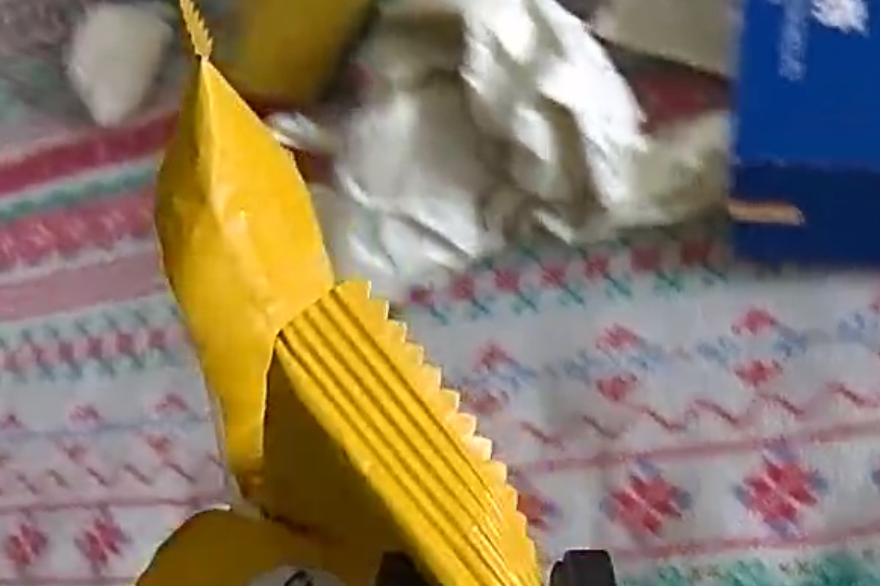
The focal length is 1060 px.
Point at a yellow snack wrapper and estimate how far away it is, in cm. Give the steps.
Position in the image: (235, 223)
Edges: (165, 267), (315, 220)
Apparent span = sqrt((315 - 165)**2 + (267 - 220)**2) = 157 px
True span ~ 1.9 cm
Distance from the camera = focal length * true span / apparent span = 1060 * 1.9 / 157 = 12.8 cm
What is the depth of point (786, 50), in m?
0.222
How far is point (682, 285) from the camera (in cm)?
23.6
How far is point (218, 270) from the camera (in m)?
0.121
